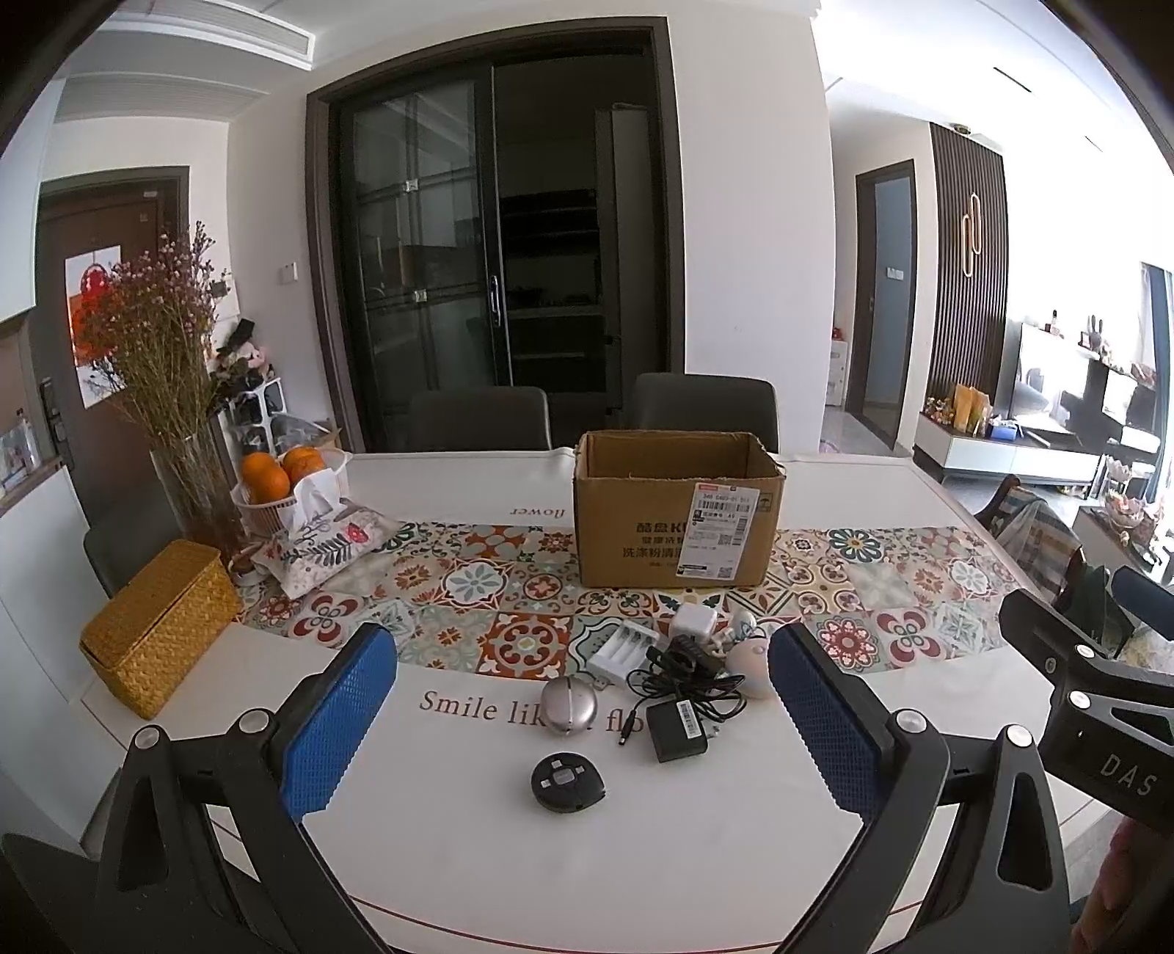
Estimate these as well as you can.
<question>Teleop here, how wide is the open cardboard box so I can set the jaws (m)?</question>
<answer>Around 0.231 m.</answer>
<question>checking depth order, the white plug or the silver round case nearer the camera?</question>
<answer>The silver round case.</answer>
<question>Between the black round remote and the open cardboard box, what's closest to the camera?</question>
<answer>The black round remote.</answer>
